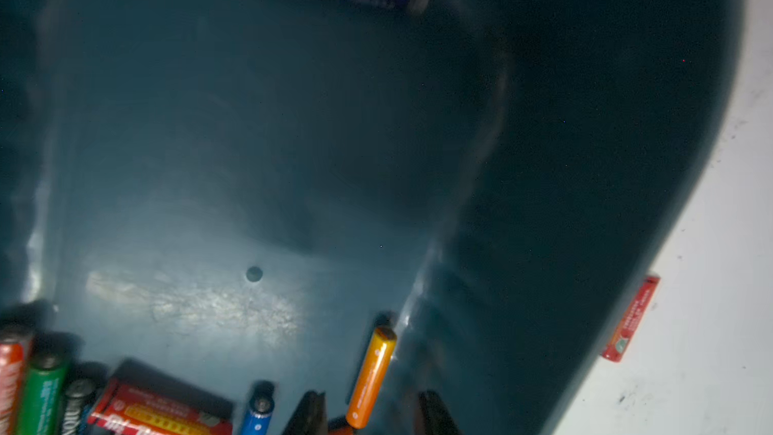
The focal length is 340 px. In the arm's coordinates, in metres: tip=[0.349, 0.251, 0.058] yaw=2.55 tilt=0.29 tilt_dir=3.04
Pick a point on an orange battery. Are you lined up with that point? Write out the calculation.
Orange battery: at (372, 371)
Where the gripper would land: (335, 311)
Offset right in the image ~ 0.015 m
Offset up in the image ~ -0.025 m
Image right, in the arm's axes = (cos(yaw), sin(yaw)) = (cos(2.55), sin(2.55)) = (-0.830, 0.558)
Image up, in the arm's axes = (-sin(yaw), cos(yaw)) = (-0.558, -0.830)
Move = offset right * image right + offset up * image up = 0.015 * (-0.830, 0.558) + (-0.025) * (-0.558, -0.830) = (0.002, 0.029) m
New position = tip + move = (0.349, 0.251) + (0.002, 0.029) = (0.351, 0.280) m
Length of the move = sqrt(0.002**2 + 0.029**2) = 0.029 m
Lined up (within 0.02 m)? 0.029 >= 0.02, so no
